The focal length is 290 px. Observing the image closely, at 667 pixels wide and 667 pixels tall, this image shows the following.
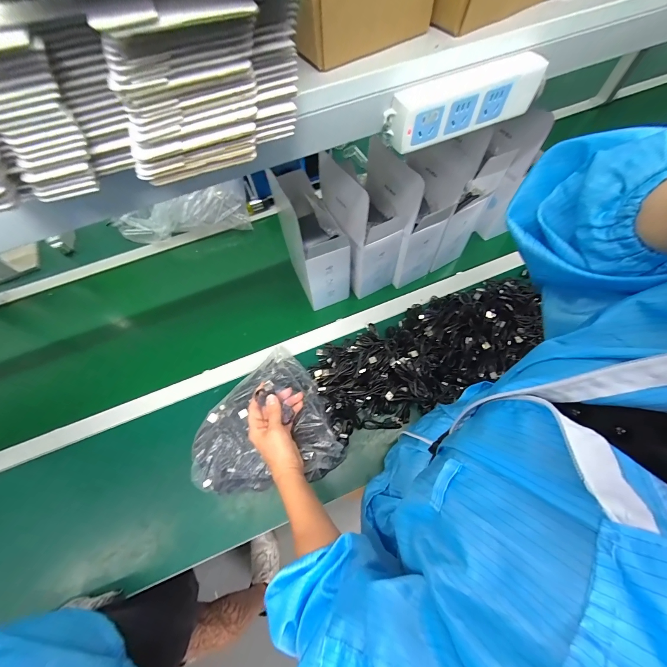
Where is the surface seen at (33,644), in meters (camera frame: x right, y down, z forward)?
(-0.374, 0.388, 0.358)

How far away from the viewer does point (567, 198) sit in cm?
24.1

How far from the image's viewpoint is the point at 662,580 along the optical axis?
0.10m

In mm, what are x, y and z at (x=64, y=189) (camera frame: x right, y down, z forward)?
(-204, -109, 218)

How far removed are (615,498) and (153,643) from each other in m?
0.72

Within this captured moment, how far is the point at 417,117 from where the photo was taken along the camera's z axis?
0.29m

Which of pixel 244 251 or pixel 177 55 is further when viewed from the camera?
pixel 244 251

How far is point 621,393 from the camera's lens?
0.17 meters

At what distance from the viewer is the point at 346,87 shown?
0.28 metres

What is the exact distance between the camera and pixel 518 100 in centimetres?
33.9

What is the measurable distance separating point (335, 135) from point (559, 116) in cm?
122.0

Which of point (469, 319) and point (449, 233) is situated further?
point (449, 233)

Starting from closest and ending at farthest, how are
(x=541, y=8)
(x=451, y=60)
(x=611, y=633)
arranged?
(x=611, y=633)
(x=451, y=60)
(x=541, y=8)

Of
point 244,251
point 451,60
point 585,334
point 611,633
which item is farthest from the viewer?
point 244,251

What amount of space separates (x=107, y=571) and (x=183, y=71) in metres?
0.72

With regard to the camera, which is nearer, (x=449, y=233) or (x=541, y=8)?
(x=541, y=8)

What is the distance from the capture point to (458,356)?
575 mm

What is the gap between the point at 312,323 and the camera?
0.73 metres

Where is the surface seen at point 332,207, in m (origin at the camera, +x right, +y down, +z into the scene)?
(-0.001, -0.249, 0.567)

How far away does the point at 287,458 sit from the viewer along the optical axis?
401 mm

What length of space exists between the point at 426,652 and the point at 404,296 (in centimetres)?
61.8

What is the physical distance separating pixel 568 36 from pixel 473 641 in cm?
57.6

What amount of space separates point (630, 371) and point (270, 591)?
361 mm
